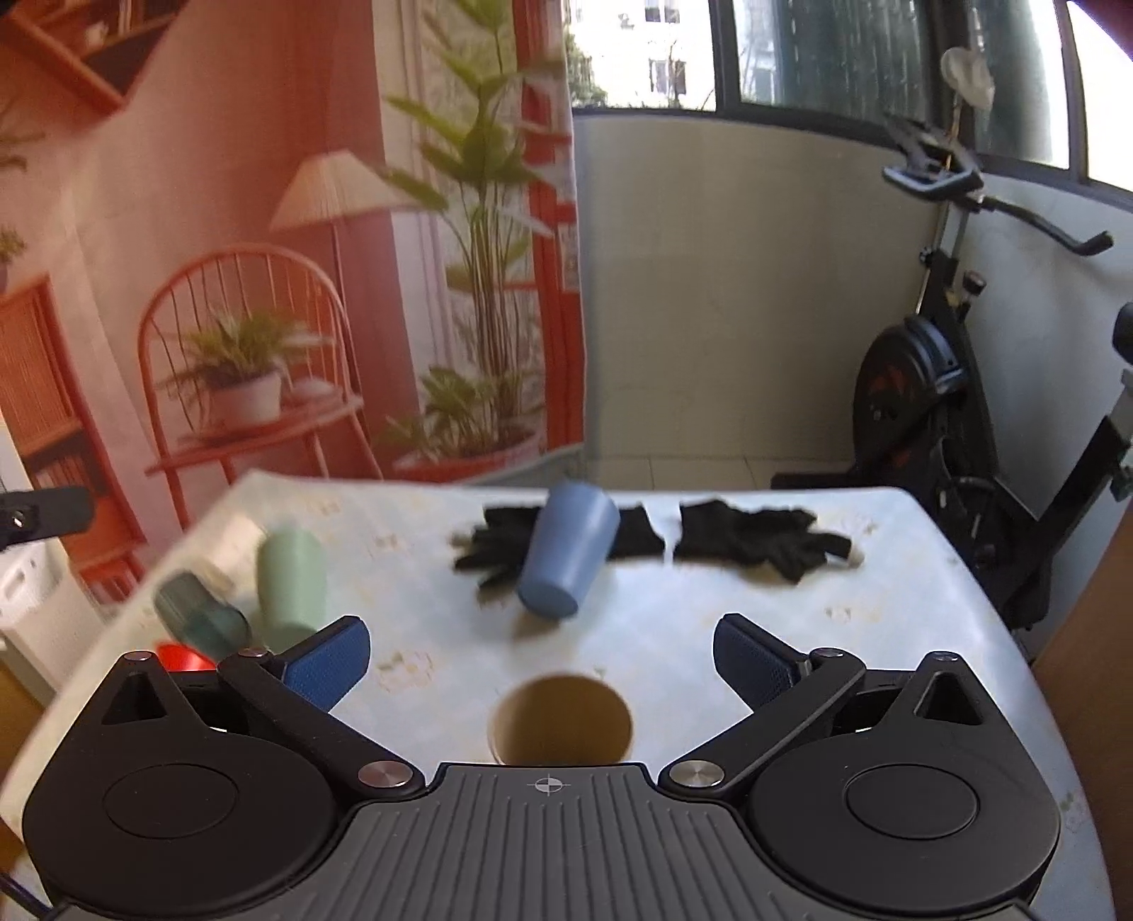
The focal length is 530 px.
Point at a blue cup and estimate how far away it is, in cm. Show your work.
Location: (576, 526)
Opposite edges: (539, 615), (594, 486)
Apparent size = √((594 - 539)² + (615 - 486)²) = 140 px
Actual size ≈ 11.9 cm
Depth = focal length × actual size / apparent size = 530 × 11.9 / 140 = 45.0 cm
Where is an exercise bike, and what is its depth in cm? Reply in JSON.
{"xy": [922, 424], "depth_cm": 91.8}
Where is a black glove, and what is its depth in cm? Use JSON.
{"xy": [780, 538], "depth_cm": 46.1}
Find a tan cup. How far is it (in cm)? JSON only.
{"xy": [556, 720], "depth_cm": 25.9}
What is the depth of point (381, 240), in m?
0.832
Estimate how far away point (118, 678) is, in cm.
6.6
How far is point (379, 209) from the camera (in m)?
0.802
